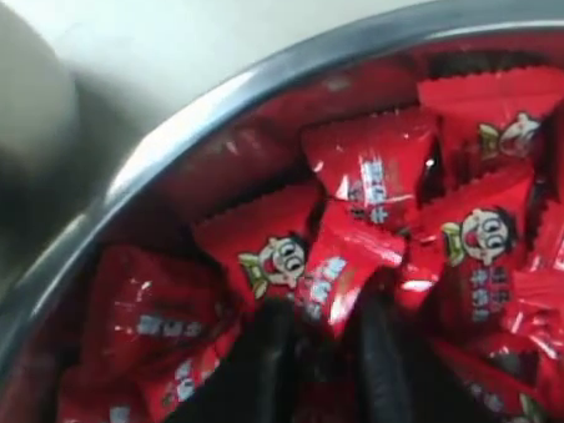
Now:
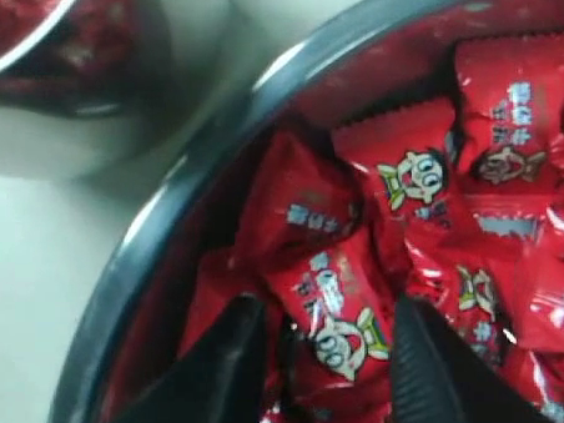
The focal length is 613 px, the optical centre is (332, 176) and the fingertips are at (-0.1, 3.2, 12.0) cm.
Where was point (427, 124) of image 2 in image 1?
[289, 208]
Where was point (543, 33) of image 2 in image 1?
[389, 111]
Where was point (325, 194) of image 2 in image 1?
[179, 298]
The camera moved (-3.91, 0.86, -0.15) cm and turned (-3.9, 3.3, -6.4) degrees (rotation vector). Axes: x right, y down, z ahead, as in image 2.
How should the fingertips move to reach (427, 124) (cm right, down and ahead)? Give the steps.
Same point in image 1: (289, 208)
Lens distortion: small
Corrected for the turn = (289, 208) rotated by (3.9, -3.3, 6.4) degrees = (252, 159)
Shift in x = 252 − 427 = -175 px
Pixels from centre = 252 − 332 = -80 px
Depth = (focal length × move right − pixels from centre × move ahead) ÷ shift = (613 × (-3.91) − (-80) × (-0.15)) ÷ (-175) = (-2396.83 − 12) ÷ (-175) = -2408.83 ÷ (-175) = 13.8 cm
Right of the camera = (x − centre x) × depth ÷ focal length = (427 − 332) × 13.8 ÷ 613 = 2.1 cm
Down from the camera = (y − centre y) × depth ÷ focal length = (124 − 176) × 13.8 ÷ 613 = -1.2 cm
From the fingertips = (right, down, depth) − fingertips = (2.1, -1.2, 13.8) − (-0.1, 3.2, 12.0) = (2.2, -4.4, 1.8) cm
Between the fingers? no
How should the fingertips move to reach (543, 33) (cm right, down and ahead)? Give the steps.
Same point in image 1: (389, 111)
Lens distortion: small
Corrected for the turn = (389, 111) rotated by (3.9, -3.3, 6.4) degrees = (363, 74)
Shift in x = 363 − 543 = -180 px
Pixels from centre = 363 − 332 = 31 px
Depth = (focal length × move right − pixels from centre × move ahead) ÷ shift = (613 × (-3.91) − 31 × (-0.15)) ÷ (-180) = (-2396.83 − (-4.65)) ÷ (-180) = -2392.18 ÷ (-180) = 13.3 cm
Right of the camera = (x − centre x) × depth ÷ focal length = (543 − 332) × 13.3 ÷ 613 = 4.6 cm
Down from the camera = (y − centre y) × depth ÷ focal length = (33 − 176) × 13.3 ÷ 613 = -3.1 cm
From the fingertips = (right, down, depth) − fingertips = (4.6, -3.1, 13.3) − (-0.1, 3.2, 12.0) = (4.7, -6.3, 1.3) cm
Between the fingers? no
